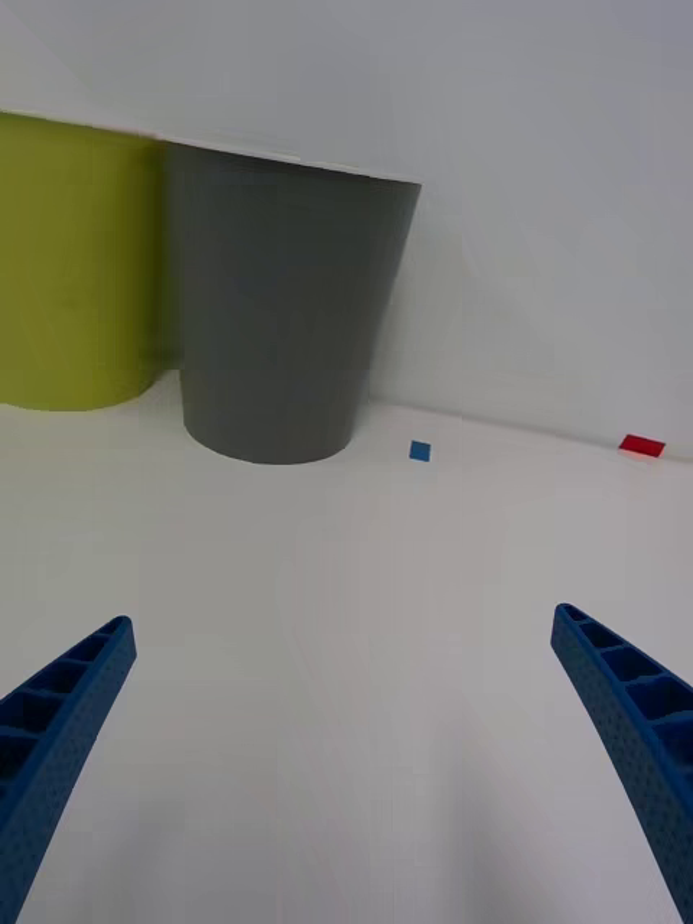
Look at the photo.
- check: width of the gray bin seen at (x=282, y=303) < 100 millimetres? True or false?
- False
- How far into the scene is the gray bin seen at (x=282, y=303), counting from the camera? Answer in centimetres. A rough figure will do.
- Approx. 40 centimetres
